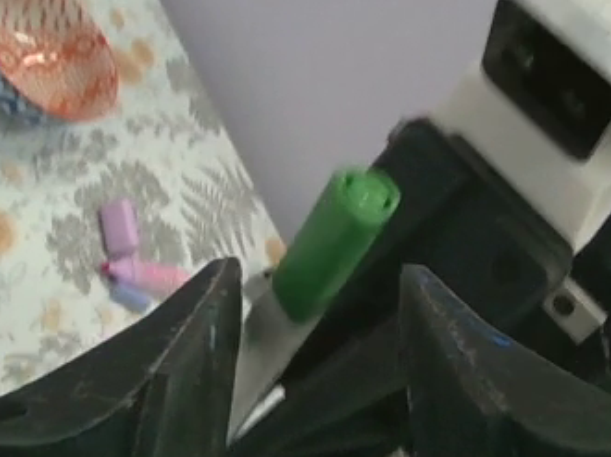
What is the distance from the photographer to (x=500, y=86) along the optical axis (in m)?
0.198

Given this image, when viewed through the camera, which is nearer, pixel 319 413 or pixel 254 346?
pixel 254 346

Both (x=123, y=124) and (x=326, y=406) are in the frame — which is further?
(x=123, y=124)

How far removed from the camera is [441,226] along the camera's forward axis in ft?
0.639

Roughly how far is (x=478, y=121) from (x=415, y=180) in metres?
0.028

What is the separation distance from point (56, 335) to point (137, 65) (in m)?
0.291

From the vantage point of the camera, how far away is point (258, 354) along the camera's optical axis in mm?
138

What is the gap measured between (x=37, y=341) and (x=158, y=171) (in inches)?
8.41

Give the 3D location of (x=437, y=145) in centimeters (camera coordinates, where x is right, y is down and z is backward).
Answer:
(3.6, -2.3, -19.7)

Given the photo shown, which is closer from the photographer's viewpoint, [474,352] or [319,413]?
[474,352]

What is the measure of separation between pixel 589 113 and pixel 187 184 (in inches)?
20.28

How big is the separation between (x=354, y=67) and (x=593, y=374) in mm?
504

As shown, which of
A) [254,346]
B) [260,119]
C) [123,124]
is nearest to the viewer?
[254,346]

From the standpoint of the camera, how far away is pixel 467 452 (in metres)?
0.079

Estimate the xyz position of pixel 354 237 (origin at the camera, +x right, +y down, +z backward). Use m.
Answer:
(0.008, 0.001, -0.114)

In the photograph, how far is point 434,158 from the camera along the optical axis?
196 mm

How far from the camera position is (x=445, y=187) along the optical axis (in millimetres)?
194

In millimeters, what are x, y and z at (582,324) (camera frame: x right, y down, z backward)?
(74, 26, -194)

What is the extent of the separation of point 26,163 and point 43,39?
96mm

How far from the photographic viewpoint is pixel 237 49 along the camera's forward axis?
30.62 inches

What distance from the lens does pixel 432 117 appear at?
213mm

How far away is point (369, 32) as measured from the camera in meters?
0.721

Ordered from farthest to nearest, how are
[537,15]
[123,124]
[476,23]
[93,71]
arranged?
[476,23]
[123,124]
[93,71]
[537,15]
